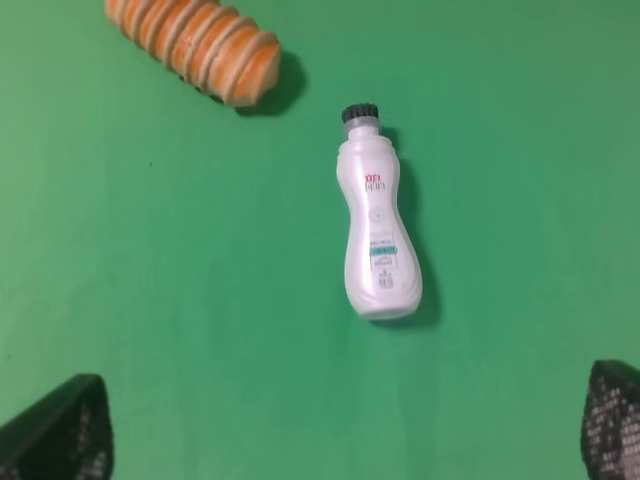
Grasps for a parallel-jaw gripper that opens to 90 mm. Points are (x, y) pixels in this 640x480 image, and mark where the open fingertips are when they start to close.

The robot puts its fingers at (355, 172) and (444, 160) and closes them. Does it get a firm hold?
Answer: No

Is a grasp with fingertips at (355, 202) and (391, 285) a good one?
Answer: No

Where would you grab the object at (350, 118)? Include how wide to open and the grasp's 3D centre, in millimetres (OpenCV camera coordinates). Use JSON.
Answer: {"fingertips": [[330, 218], [413, 212]], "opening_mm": 56, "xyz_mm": [36, -20, 407]}

